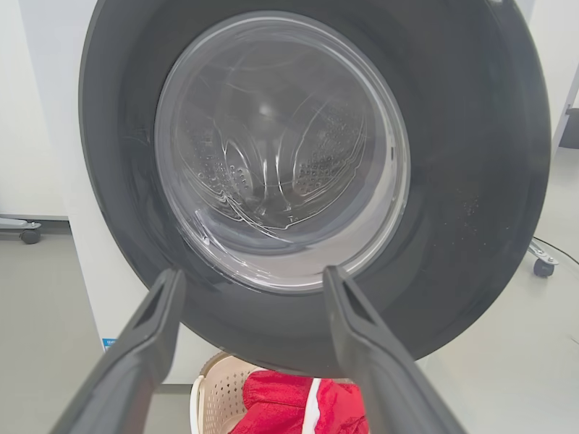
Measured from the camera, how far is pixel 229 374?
18.87 inches

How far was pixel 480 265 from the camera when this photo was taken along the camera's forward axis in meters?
0.28

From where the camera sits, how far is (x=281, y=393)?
468 mm

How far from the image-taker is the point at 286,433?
0.44m

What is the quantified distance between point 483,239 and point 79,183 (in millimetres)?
405

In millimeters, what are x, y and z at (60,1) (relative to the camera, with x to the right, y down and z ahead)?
(-211, -200, 296)

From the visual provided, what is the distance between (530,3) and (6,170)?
1064 mm

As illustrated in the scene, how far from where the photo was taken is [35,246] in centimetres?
89.5

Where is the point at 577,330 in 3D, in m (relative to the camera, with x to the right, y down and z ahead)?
(0.583, 0.231, 0.771)

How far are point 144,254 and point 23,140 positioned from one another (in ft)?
2.22

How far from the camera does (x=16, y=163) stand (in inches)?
31.98

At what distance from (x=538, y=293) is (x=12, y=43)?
1309 mm

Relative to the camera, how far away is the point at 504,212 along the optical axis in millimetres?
256

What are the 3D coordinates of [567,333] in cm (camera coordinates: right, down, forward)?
(55.5, 23.4, 76.0)

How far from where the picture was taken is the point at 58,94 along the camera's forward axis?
33.8cm

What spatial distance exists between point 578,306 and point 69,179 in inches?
40.53

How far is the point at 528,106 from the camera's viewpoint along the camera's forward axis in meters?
0.23

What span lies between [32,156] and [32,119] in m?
0.10

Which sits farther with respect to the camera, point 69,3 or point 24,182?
point 24,182
